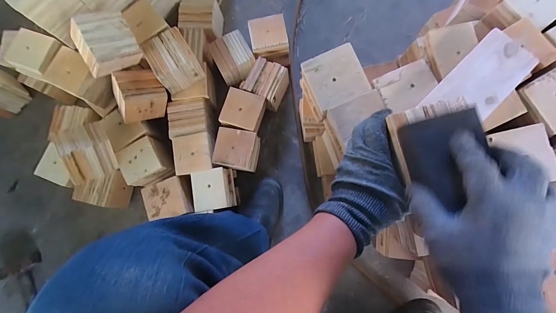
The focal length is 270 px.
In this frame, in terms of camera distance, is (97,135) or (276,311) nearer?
(276,311)

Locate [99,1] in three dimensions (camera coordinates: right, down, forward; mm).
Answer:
(-392, -339, 589)

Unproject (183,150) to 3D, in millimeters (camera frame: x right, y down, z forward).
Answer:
(-227, -15, 646)

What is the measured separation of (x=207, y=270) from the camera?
280 millimetres

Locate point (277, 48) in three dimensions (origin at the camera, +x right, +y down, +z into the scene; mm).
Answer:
(-1, -271, 677)

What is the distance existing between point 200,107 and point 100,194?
31.7 centimetres

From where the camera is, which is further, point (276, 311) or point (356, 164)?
point (356, 164)

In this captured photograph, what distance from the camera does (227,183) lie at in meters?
0.639

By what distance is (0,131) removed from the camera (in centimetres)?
86.6

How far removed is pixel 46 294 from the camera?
202 millimetres

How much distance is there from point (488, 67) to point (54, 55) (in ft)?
2.889

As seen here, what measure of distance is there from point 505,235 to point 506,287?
3.9 cm

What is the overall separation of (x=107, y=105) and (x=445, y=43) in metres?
0.756

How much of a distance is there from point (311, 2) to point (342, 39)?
0.150 meters

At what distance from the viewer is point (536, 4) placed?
18.20 inches

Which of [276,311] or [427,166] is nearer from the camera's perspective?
[276,311]

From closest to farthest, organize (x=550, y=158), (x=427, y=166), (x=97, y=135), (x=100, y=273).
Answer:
(x=100, y=273) < (x=427, y=166) < (x=550, y=158) < (x=97, y=135)

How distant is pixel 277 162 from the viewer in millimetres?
713

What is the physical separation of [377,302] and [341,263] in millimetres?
472

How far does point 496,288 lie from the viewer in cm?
21.1

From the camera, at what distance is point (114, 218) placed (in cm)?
72.5

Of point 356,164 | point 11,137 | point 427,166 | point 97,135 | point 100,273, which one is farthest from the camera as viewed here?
point 11,137

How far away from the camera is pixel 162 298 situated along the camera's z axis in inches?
8.35
